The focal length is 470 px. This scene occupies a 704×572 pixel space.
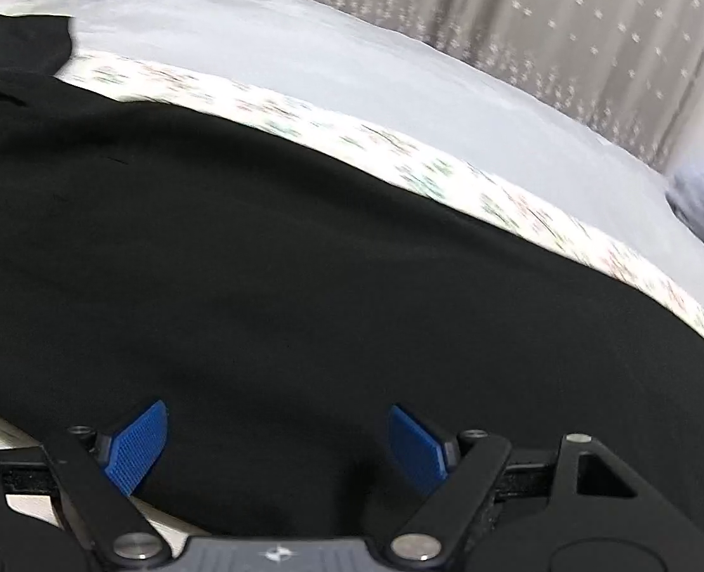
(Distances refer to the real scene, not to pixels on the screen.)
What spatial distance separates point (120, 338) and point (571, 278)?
278 mm

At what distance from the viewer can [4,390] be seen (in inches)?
4.73

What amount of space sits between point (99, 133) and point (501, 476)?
0.230 meters

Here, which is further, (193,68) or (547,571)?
(193,68)

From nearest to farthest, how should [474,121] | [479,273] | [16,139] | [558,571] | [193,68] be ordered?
[558,571] → [16,139] → [479,273] → [193,68] → [474,121]

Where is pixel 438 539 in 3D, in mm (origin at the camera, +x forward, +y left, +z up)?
(63, -14, -38)

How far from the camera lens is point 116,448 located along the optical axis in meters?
0.093

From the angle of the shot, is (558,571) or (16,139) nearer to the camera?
(558,571)

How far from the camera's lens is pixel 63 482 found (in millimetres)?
68

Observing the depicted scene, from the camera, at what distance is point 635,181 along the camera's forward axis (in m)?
0.780

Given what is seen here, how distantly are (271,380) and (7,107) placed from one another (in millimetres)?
192

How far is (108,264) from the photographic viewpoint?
0.573 feet

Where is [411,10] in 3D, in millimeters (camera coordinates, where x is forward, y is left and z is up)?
(1759, -292, 1160)

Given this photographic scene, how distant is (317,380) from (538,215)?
0.990 ft

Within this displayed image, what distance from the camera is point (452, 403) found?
0.628 feet

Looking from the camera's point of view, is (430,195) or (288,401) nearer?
(288,401)

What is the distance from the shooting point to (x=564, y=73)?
1.808 meters

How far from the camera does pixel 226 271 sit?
0.641ft

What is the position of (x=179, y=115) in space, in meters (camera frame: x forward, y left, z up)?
(0.229, 0.089, 0.092)

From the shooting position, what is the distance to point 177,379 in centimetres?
15.6

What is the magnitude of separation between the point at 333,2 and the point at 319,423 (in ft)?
6.757

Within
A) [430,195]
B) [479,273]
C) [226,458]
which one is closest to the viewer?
[226,458]

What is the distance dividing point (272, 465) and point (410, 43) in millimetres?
1002
